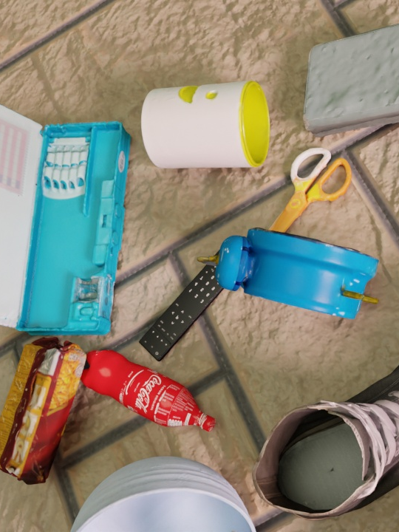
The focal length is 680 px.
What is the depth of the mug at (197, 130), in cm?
67.3
